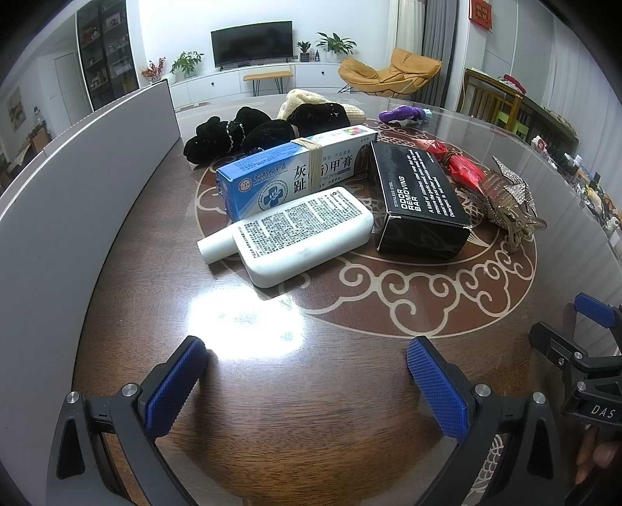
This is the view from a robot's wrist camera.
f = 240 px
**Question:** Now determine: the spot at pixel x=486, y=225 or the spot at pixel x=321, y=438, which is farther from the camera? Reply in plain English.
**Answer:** The more distant is the spot at pixel x=486, y=225.

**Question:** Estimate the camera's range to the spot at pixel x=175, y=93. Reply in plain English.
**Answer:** About 185.2 cm from the camera.

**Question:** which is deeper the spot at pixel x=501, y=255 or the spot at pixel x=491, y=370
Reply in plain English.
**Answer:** The spot at pixel x=501, y=255 is further away.

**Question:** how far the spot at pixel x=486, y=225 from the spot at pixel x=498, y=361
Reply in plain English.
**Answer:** Estimated: 12.9 cm.

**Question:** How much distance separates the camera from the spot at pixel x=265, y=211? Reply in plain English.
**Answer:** Maybe 15.3 cm.

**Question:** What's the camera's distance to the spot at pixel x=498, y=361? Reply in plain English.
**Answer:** I'd estimate 10.4 cm.

